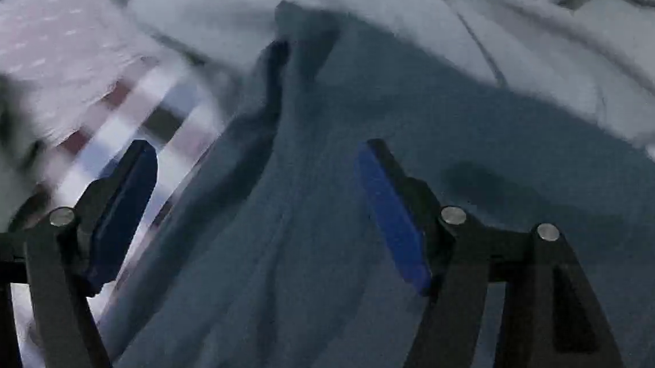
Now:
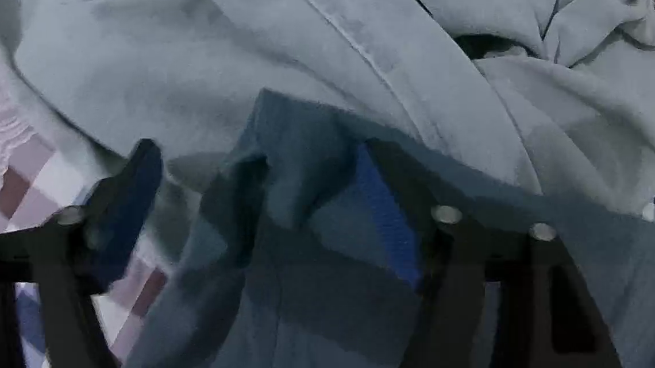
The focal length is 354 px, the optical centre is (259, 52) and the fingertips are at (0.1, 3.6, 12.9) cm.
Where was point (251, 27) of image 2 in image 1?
out of view
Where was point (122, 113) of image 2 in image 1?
[208, 34]
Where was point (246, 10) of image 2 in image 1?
out of view
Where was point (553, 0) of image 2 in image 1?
out of view
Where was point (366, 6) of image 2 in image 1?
out of view
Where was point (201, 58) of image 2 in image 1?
out of view
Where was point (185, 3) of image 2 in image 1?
out of view
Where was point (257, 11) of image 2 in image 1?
out of view
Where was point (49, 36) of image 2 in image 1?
out of view
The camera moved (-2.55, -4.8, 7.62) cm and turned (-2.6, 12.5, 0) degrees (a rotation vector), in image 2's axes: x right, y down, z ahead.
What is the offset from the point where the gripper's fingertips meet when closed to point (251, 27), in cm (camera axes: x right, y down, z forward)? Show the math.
In image 1: out of view, so can't triangulate
Estimated depth ≈ 14.0 cm
Right of the camera = (x − centre x) × depth ÷ focal length = (251 − 259) × 14.0 ÷ 354 = -0.3 cm
Down from the camera = (y − centre y) × depth ÷ focal length = (27 − 52) × 14.0 ÷ 354 = -1.0 cm
Offset = (right, down, depth) − fingertips = (-0.3, -1.0, 14.0) − (0.1, 3.6, 12.9) = (-0.4, -4.6, 1.1) cm
Would the fingertips close on that exact spot? no
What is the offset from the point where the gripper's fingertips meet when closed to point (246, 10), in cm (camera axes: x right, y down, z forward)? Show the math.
In image 1: out of view, so can't triangulate
Estimated depth ≈ 14.5 cm
Right of the camera = (x − centre x) × depth ÷ focal length = (246 − 259) × 14.5 ÷ 354 = -0.5 cm
Down from the camera = (y − centre y) × depth ÷ focal length = (10 − 52) × 14.5 ÷ 354 = -1.7 cm
Offset = (right, down, depth) − fingertips = (-0.5, -1.7, 14.5) − (0.1, 3.6, 12.9) = (-0.6, -5.3, 1.6) cm
Would the fingertips close on that exact spot? no
